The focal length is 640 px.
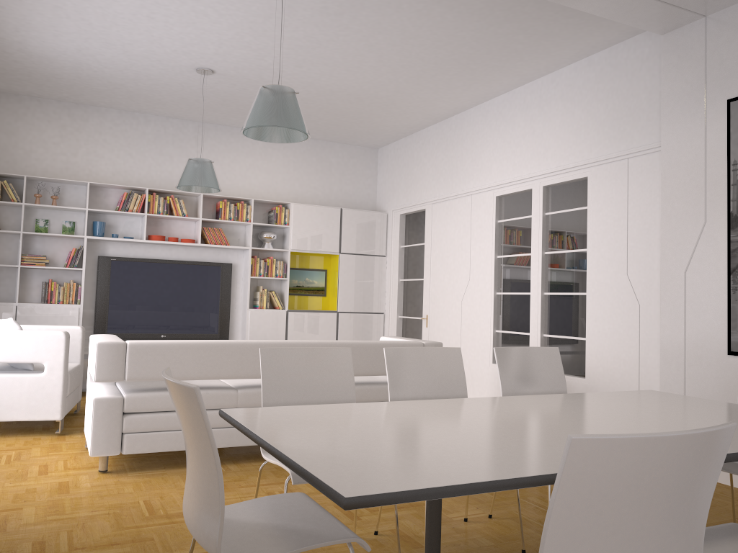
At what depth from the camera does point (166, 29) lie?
18.5ft

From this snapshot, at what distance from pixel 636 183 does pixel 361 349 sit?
270 cm

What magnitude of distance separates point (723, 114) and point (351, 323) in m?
5.63

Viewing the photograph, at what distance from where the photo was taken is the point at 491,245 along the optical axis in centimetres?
709

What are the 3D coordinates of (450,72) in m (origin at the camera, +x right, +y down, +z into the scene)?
(0.82, -1.93, 6.45)

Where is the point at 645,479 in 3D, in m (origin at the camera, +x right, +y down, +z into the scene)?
(0.54, 0.42, 1.25)

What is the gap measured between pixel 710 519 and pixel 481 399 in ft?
5.69

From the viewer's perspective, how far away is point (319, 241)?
29.1 feet

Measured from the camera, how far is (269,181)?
9.00m

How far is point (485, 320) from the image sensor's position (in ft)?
23.4

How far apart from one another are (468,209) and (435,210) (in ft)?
2.35

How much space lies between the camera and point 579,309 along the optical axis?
592 centimetres

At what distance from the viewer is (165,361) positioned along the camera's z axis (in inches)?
167

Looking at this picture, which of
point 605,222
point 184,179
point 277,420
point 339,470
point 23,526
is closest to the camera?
point 339,470

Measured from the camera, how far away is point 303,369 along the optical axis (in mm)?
3095

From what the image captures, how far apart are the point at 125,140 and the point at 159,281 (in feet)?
6.11

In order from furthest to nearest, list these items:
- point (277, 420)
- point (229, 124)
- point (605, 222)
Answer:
point (229, 124)
point (605, 222)
point (277, 420)

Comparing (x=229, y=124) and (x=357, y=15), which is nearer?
(x=357, y=15)

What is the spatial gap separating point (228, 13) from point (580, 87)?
325cm

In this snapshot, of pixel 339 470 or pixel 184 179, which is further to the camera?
pixel 184 179

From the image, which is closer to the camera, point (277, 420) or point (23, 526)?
point (277, 420)

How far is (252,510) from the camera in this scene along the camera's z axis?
6.86ft

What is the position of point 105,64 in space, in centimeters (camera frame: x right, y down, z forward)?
(-270, -204, 654)
